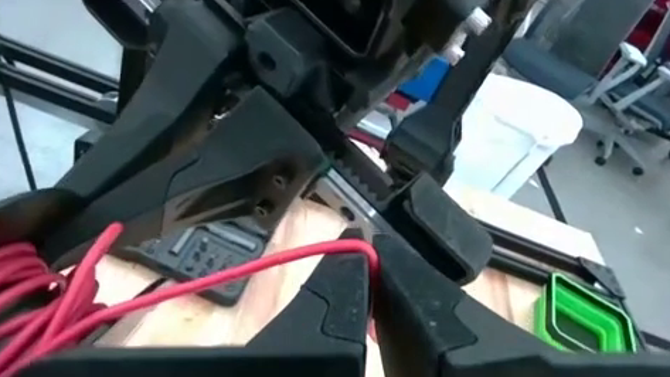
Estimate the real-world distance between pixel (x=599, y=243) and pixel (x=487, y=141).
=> 45.9 in
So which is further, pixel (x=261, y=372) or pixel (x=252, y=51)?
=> Pixel (x=252, y=51)
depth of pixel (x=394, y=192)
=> 6.0 in
